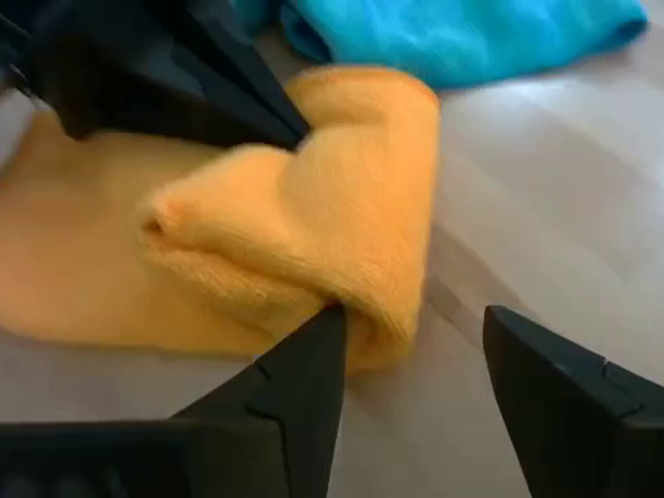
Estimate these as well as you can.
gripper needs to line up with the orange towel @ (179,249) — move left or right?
left
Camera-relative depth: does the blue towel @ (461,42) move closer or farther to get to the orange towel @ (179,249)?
closer
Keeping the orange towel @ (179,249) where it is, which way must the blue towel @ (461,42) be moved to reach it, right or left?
left
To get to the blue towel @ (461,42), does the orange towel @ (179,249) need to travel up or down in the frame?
up
